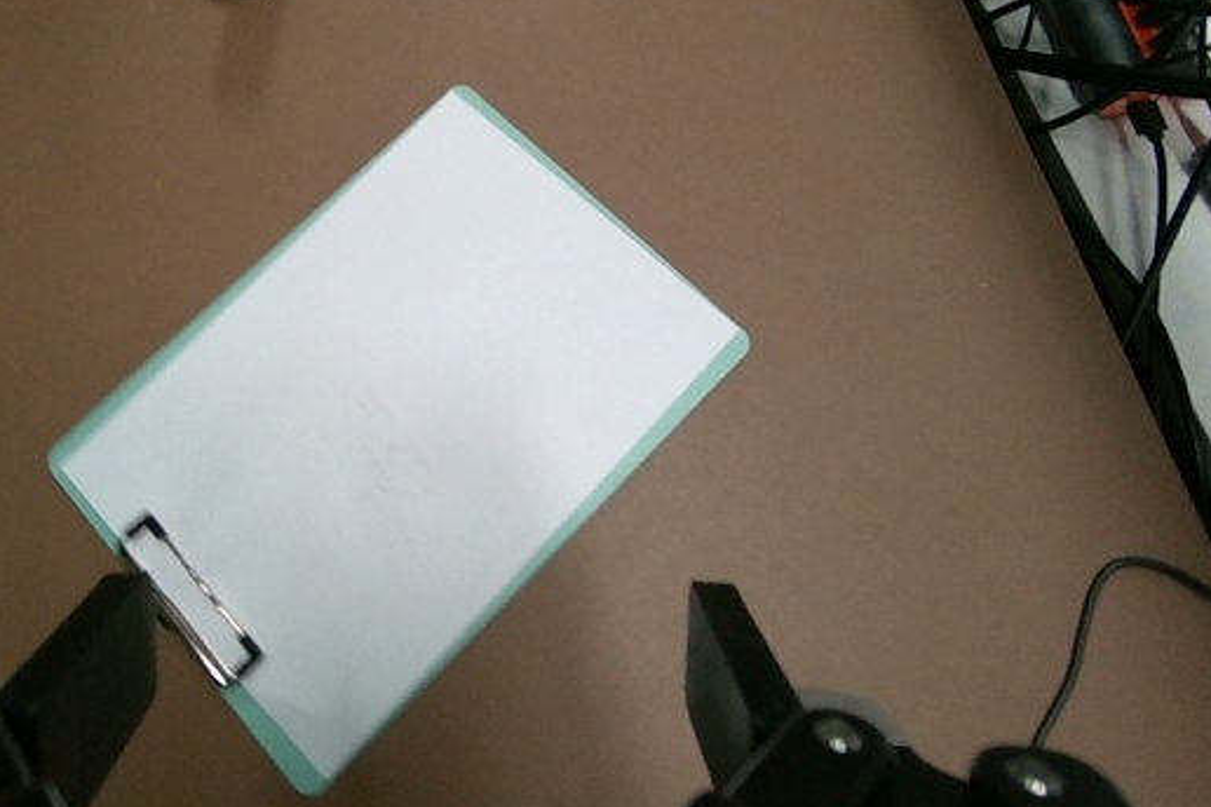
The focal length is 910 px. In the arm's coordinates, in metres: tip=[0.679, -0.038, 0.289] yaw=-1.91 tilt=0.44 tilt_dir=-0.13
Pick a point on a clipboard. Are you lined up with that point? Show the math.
Clipboard: pixel (402, 409)
Spot straight below the gripper: (523, 580)
Offset right in the picture ≈ -0.061 m
Offset up in the picture ≈ 0.086 m
Picture right, in the arm's axes = (cos(yaw), sin(yaw)) = (cos(-1.91), sin(-1.91)) = (-0.333, -0.943)
Picture up, in the arm's axes = (-sin(yaw), cos(yaw)) = (0.943, -0.333)
Move = offset right * picture right + offset up * picture up = -0.061 * (-0.333, -0.943) + 0.086 * (0.943, -0.333) = (0.101, 0.029) m
Goal = tip + move = (0.679, -0.038) + (0.101, 0.029) = (0.780, -0.009) m
Distance to move = sqrt(0.101^2 + 0.029^2) = 0.105 m
Lined up (within 0.02 m)? 0.105 >= 0.02, so no
